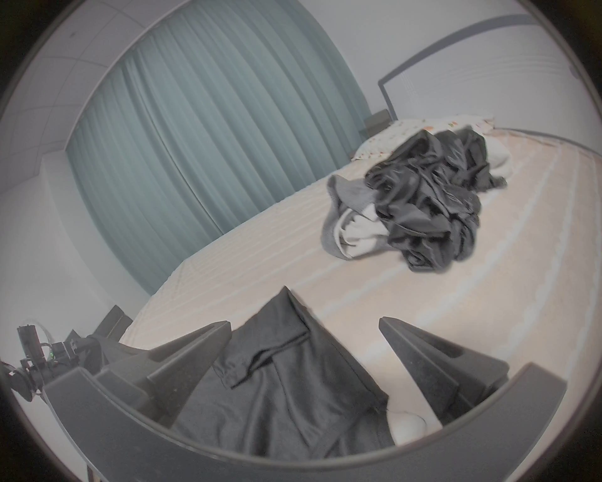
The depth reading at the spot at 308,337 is 16.3 centimeters.
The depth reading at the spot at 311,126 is 114.8 centimeters.
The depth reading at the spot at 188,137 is 106.8 centimeters.
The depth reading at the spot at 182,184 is 123.0 centimeters.
